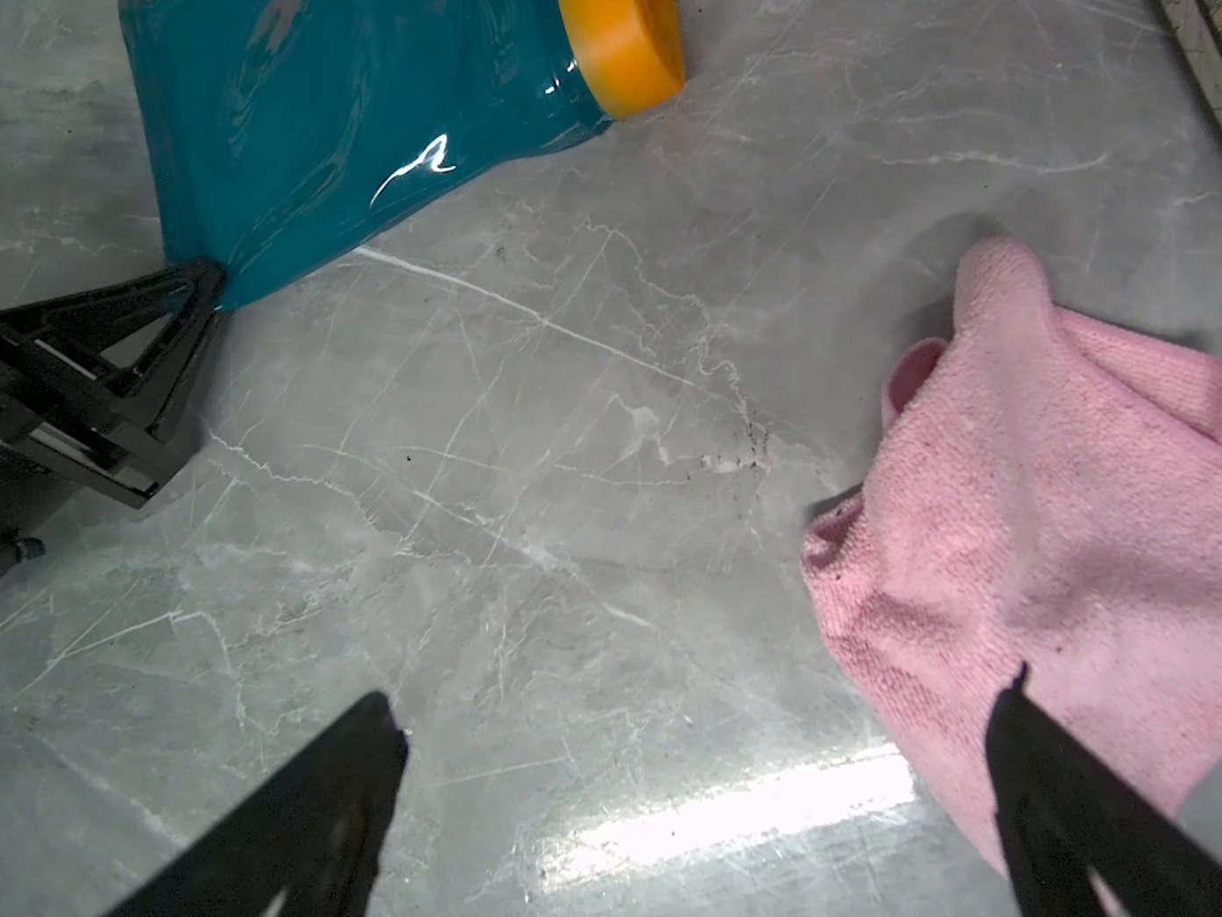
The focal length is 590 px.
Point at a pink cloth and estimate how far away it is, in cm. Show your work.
Location: (1062, 530)
Edges: (937, 799), (1181, 348)
Span in pixels = √((1181 − 937)² + (799 − 348)²) = 513 px
Real span ≈ 16.9 cm
Distance from the camera = focal length × real span ÷ span in pixels = 590 × 16.9 ÷ 513 = 19.4 cm
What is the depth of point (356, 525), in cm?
29.0
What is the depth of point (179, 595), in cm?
31.5
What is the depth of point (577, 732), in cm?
25.6
